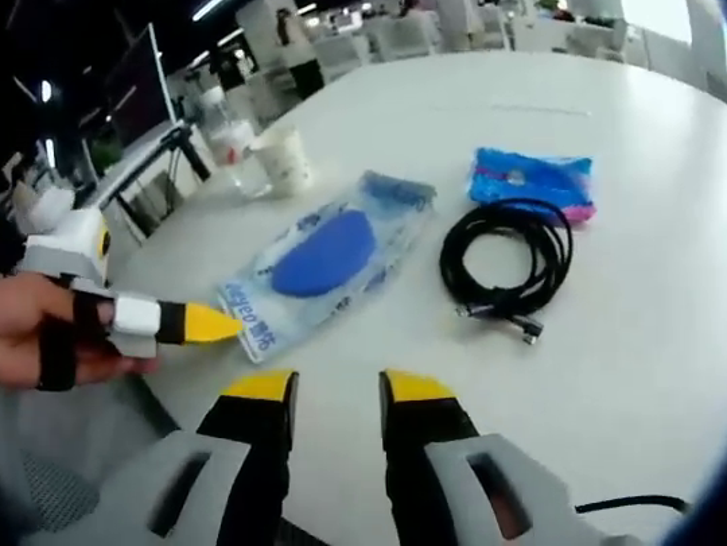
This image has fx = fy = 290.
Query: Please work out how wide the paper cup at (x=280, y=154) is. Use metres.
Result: That'd be about 0.054 metres.
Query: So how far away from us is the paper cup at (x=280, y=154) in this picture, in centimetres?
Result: The camera is 34.1 centimetres from the paper cup at (x=280, y=154).
